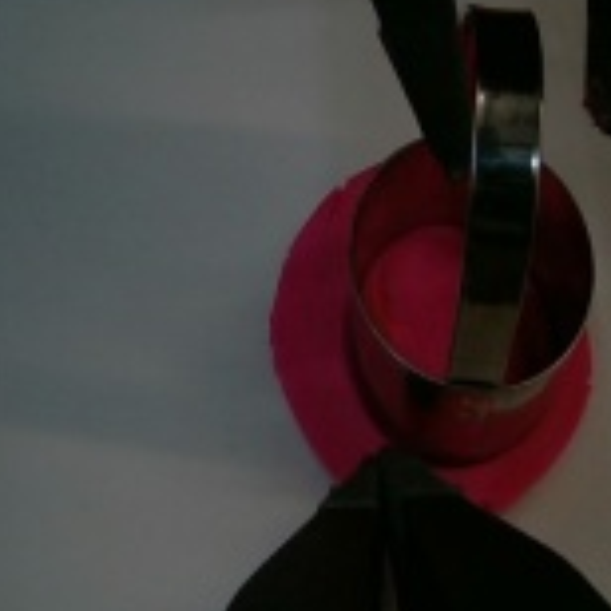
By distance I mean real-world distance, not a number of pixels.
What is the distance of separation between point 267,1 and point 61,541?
14.5cm

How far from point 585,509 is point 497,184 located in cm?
7.2

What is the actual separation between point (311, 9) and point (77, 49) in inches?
3.07

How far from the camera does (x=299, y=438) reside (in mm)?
156

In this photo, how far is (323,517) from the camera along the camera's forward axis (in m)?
0.107

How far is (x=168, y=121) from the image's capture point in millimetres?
202

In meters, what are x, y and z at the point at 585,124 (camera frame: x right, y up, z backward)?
(0.088, 0.042, -0.192)

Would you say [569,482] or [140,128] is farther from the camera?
[140,128]

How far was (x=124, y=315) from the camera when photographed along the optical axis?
175 millimetres

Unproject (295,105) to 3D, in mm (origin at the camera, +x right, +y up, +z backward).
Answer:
(-3, 46, -200)

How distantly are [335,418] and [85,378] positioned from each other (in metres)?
0.071

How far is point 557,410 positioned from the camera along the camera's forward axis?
139 millimetres

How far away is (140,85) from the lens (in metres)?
0.209

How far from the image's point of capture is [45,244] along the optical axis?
0.187 m

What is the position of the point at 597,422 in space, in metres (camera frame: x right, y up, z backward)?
(0.075, -0.022, -0.153)

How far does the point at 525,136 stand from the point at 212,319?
9.3cm

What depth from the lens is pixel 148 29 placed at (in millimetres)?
219

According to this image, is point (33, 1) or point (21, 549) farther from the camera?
point (33, 1)

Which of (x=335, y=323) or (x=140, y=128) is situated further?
(x=140, y=128)

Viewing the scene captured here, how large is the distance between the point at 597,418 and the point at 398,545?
7.0 centimetres

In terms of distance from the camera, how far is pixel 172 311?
0.571 feet
